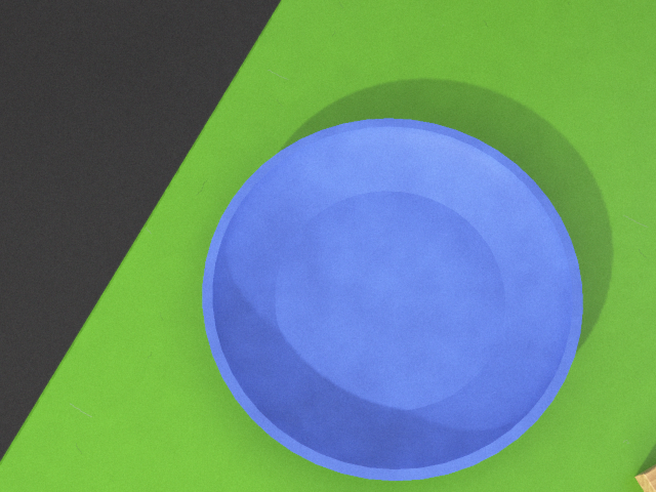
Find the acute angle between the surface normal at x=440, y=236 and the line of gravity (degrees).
0°

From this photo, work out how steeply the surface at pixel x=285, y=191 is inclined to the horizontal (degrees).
29°

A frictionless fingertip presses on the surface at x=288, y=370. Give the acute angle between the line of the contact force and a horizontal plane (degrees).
68°

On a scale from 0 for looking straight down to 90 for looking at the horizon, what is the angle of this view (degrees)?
21°

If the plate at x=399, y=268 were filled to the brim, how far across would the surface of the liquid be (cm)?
17 centimeters

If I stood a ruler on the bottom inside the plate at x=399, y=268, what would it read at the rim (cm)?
2 centimeters

